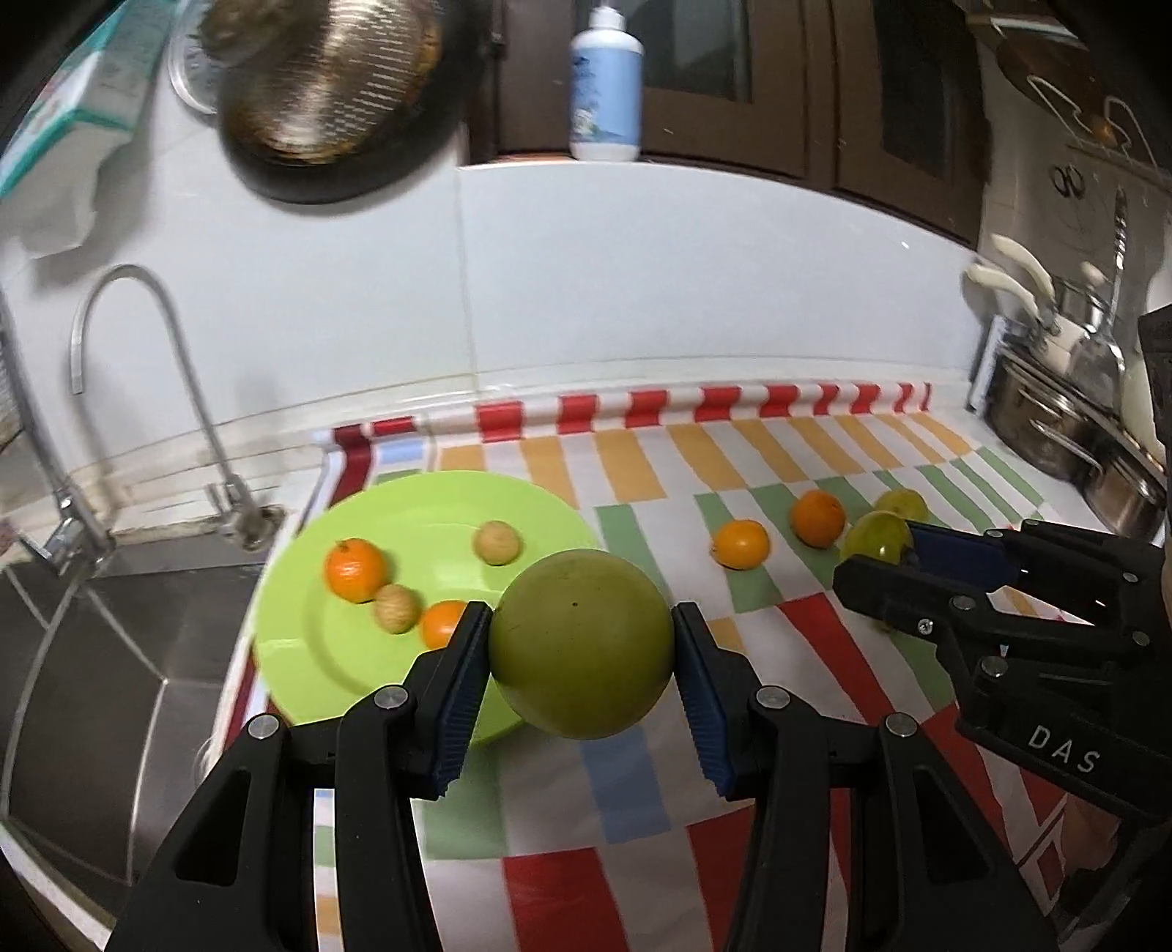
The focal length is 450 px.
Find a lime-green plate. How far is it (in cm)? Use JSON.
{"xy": [323, 652], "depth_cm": 21.7}
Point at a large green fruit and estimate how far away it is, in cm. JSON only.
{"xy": [579, 639], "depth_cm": 9.3}
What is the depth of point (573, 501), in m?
0.337
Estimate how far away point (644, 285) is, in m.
0.367
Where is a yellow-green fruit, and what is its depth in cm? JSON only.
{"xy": [880, 537], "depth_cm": 12.5}
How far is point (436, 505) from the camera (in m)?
0.318
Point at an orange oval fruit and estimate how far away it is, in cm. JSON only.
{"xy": [742, 540], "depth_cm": 26.8}
